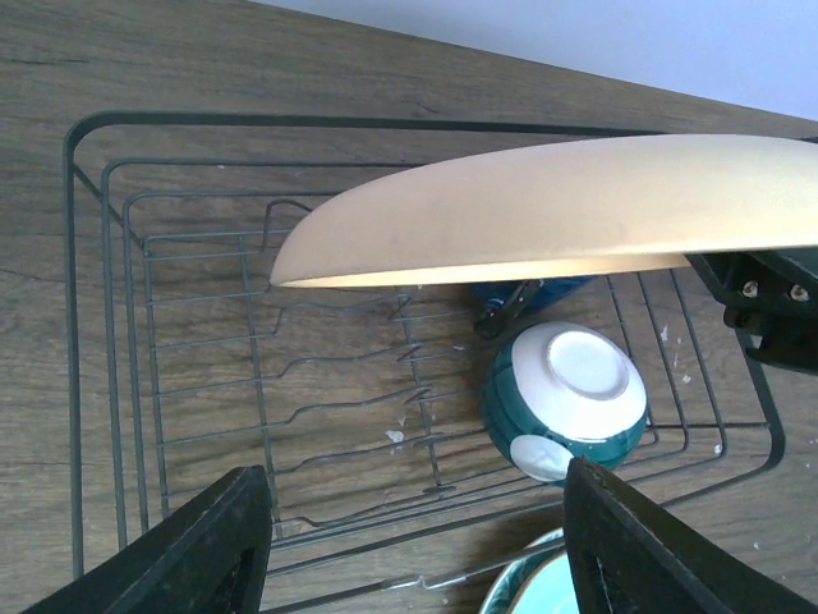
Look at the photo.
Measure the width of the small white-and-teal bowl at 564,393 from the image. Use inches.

4.0 in

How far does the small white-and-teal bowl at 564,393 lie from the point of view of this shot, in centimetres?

31.0 cm

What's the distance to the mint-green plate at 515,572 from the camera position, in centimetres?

34.0 cm

